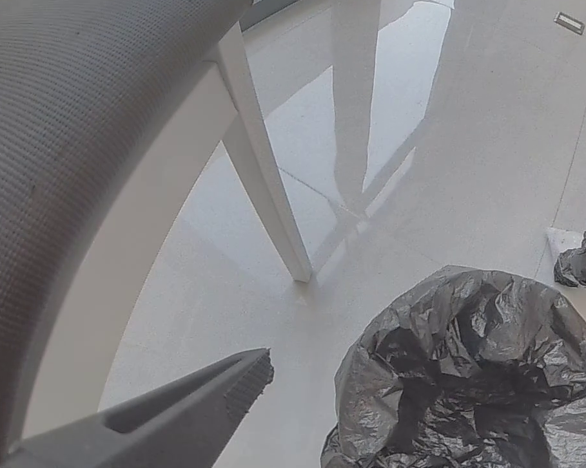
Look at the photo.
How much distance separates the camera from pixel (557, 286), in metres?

Approx. 0.442 m

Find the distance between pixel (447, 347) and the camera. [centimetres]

Approx. 24.3 cm

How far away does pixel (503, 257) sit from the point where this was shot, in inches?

Approx. 18.9 in

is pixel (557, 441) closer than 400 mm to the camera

Yes

